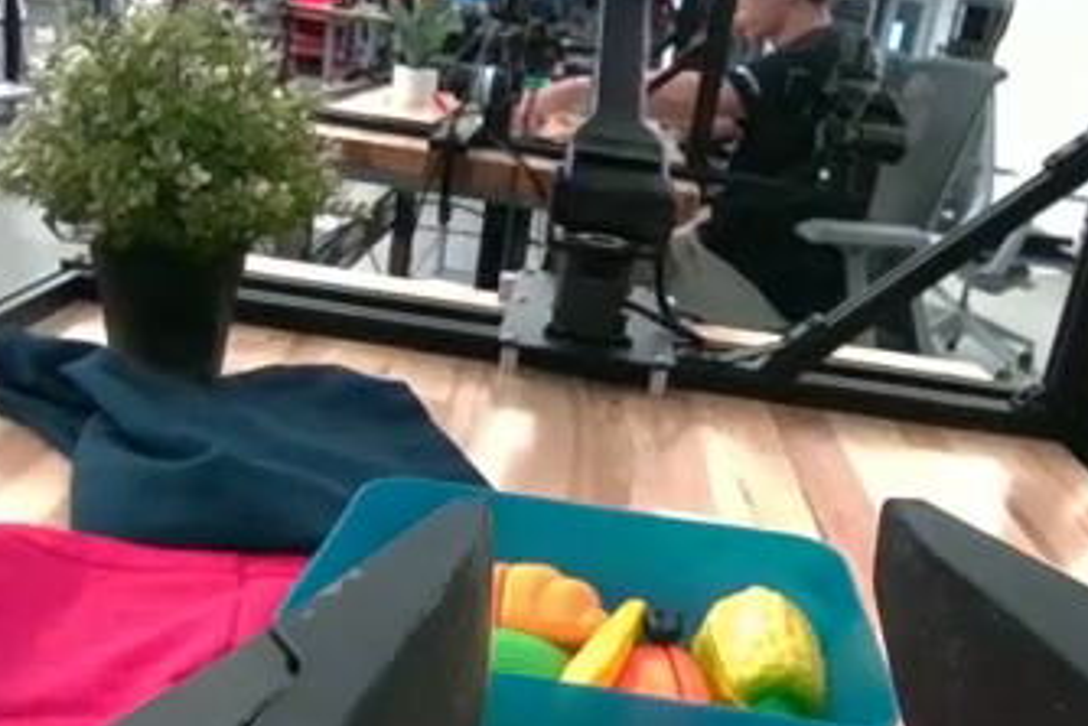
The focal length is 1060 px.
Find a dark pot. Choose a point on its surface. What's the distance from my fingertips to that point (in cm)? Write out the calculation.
Where the fingertips would meet: pixel (707, 555), depth ≈ 11.0 cm
Dark pot: pixel (164, 291), depth ≈ 60.7 cm
Forward = object depth − fingertip depth = 60.7 − 11.0 = 49.7 cm
Right of the fingertips ≈ -26.7 cm
Down from the fingertips ≈ -6.5 cm
Distance = √(forward² + right² + down²) = √(49.7² + (-26.7)² + (-6.5)²) = 56.8 cm
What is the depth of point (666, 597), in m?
0.414
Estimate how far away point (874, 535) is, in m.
0.592
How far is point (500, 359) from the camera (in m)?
0.762
